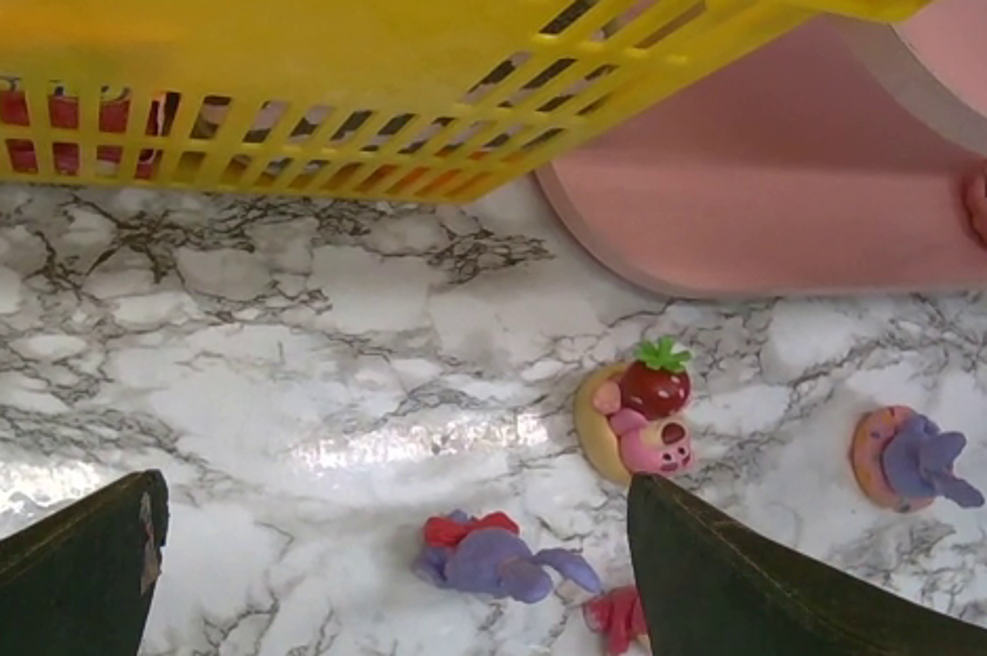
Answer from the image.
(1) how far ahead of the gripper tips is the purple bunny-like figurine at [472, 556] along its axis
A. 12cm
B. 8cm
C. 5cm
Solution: B
